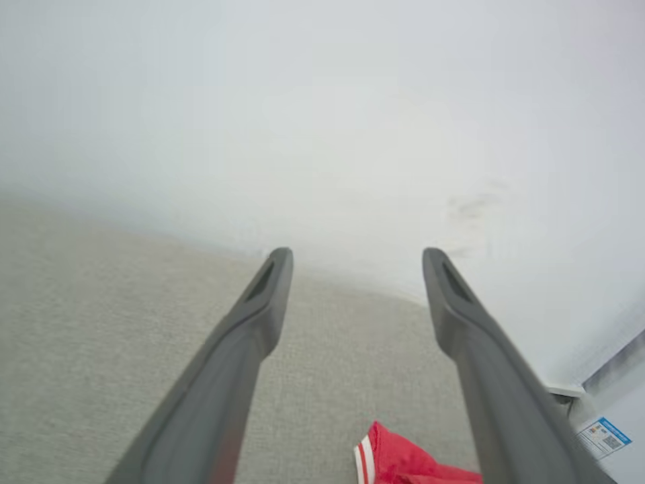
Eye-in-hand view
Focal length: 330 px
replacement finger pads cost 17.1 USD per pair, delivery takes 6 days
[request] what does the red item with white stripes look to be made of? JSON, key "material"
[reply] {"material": "fabric"}
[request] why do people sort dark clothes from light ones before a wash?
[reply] So dye from the dark clothes doesn't stain the light ones.
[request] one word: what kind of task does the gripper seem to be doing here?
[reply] Picking
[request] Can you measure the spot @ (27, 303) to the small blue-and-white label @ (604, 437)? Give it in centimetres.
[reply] 97.3 cm
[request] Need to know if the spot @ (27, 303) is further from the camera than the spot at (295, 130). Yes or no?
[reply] no
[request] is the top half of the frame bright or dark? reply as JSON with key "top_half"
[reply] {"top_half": "bright"}
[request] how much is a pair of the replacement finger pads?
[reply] 17.1 USD per pair
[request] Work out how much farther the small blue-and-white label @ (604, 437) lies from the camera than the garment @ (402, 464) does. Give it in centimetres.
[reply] 36.2 cm
